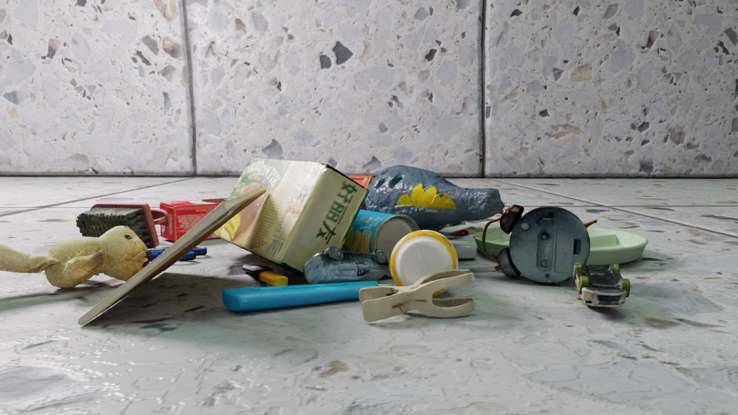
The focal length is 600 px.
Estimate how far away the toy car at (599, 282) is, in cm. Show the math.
Edges: (575, 284), (630, 284)
Physical size across the view ≈ 4.9 cm
Apparent size = 630 − 575 = 55 px
Distance from the camera = focal length × physical size / apparent size = 600 × 4.9 / 55 = 53.5 cm
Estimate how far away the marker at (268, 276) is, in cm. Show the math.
Edges: (243, 265), (286, 285)
Physical size across the view ≈ 5.1 cm
Apparent size = √((286 − 243)² + (285 − 265)²) = 47 px
Distance from the camera = focal length × physical size / apparent size = 600 × 5.1 / 47 = 65.1 cm
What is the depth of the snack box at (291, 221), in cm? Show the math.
Edges: (232, 189), (344, 242)
Physical size across the view ≈ 14.4 cm
Apparent size = √((344 − 232)² + (242 − 189)²) = 124 px
Distance from the camera = focal length × physical size / apparent size = 600 × 14.4 / 124 = 69.7 cm
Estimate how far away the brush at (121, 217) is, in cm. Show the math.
Edges: (76, 221), (158, 236)
Physical size across the view ≈ 12.0 cm
Apparent size = √((158 − 76)² + (236 − 221)²) = 83 px
Distance from the camera = focal length × physical size / apparent size = 600 × 12.0 / 83 = 86.7 cm
